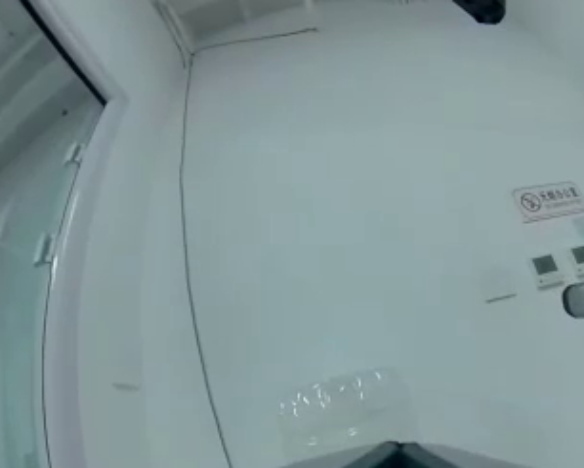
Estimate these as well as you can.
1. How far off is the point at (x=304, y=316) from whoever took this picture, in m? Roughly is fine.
Depth: 0.69 m.
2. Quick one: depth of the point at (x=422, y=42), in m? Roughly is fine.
Roughly 1.09 m.
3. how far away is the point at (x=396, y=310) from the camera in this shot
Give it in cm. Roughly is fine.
Roughly 62 cm from the viewpoint.
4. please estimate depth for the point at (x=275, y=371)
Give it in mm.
Roughly 647 mm.
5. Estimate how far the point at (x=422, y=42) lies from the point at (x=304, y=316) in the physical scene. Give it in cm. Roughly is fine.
I get 121 cm.
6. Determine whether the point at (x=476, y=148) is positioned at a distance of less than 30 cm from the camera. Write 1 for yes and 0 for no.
0
